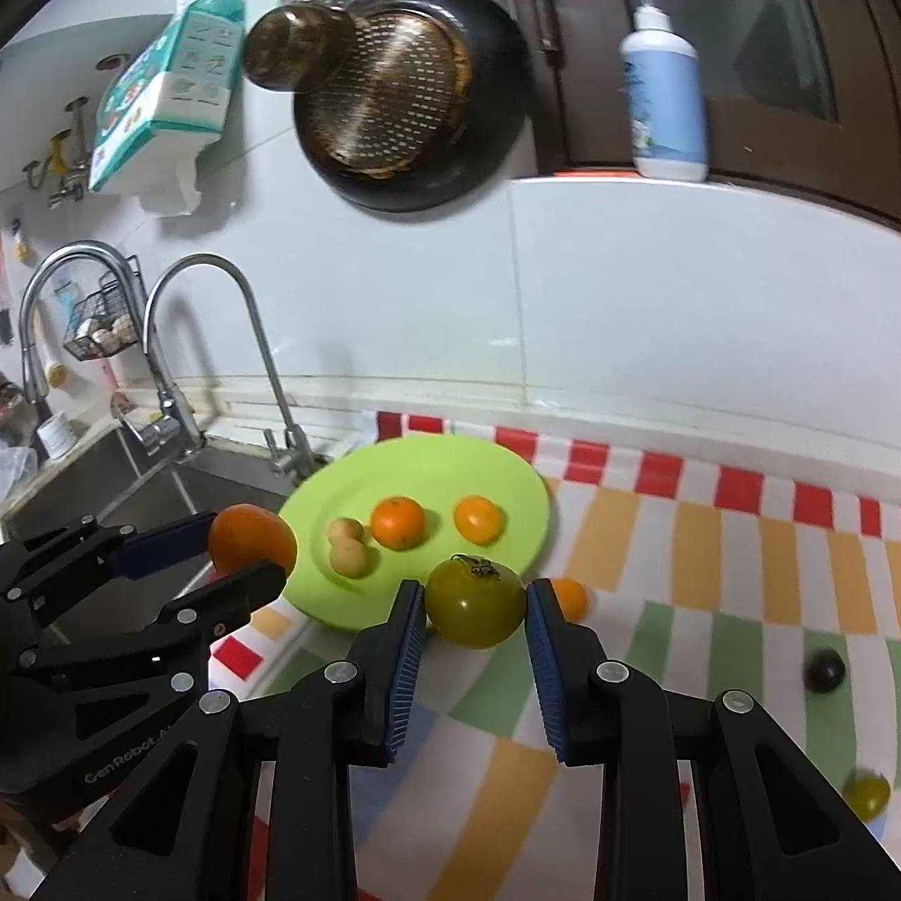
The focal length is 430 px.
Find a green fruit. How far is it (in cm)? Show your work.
Location: (474, 599)
Edge pixels: (459, 644), (489, 561)
Size in the image = √((489 - 459)² + (644 - 561)²) = 88 px
Actual size ≈ 2.5 cm
Depth = focal length × actual size / size in the image = 430 × 2.5 / 88 = 12.2 cm
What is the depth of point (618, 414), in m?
0.35
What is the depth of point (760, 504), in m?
0.30
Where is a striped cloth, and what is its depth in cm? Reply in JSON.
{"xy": [716, 574], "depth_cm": 25.6}
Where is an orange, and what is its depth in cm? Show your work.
Location: (397, 524)
Edge pixels: (369, 523), (425, 523)
Size in the image = 425 - 369 = 56 px
Actual size ≈ 4.0 cm
Depth = focal length × actual size / size in the image = 430 × 4.0 / 56 = 30.7 cm
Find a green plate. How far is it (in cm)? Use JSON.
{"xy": [435, 470], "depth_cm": 37.6}
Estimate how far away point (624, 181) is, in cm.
24.0
